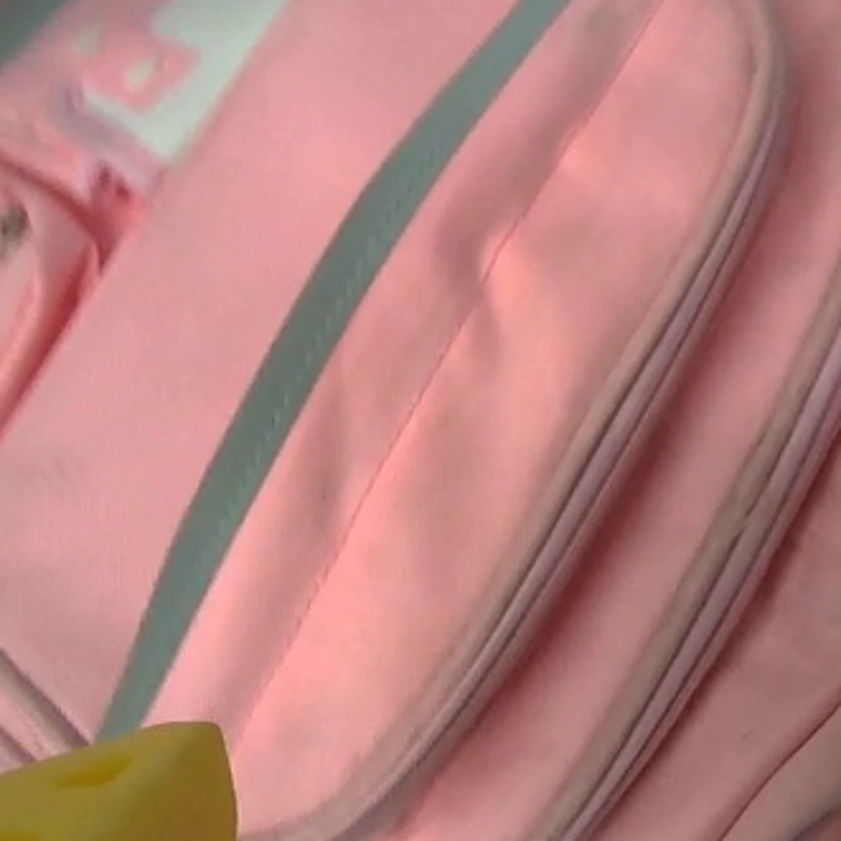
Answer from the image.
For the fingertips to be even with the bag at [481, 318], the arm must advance 10 centimetres.
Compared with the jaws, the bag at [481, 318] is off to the left.
